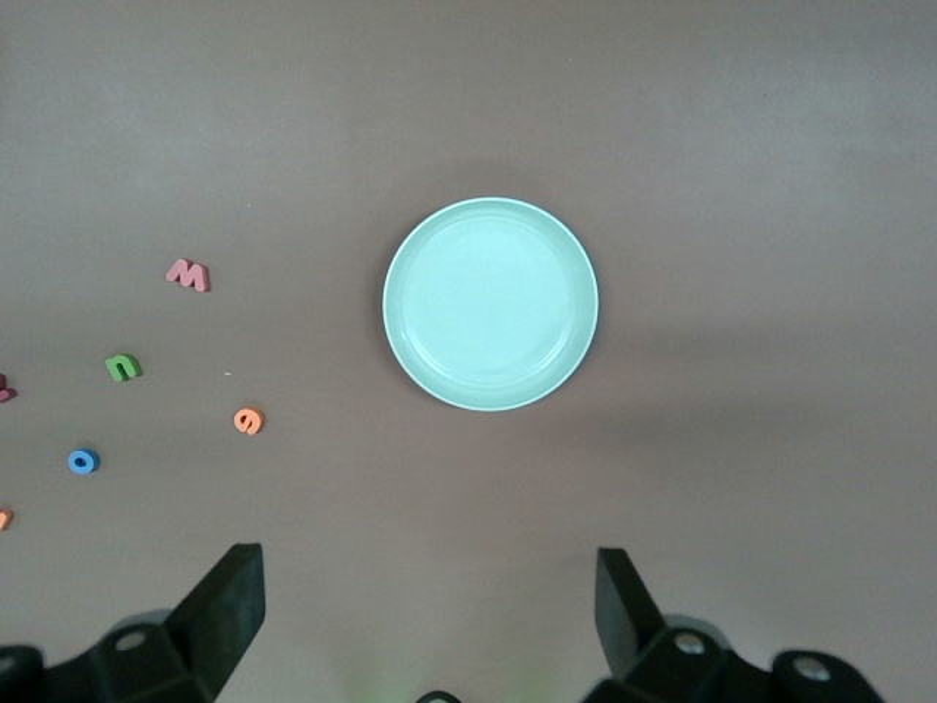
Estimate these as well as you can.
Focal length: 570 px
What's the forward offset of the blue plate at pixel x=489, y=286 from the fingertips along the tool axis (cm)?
Still 38.5 centimeters.
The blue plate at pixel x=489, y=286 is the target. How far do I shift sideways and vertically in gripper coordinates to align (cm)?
Go 3.1 centimeters to the right and 8.0 centimeters up.
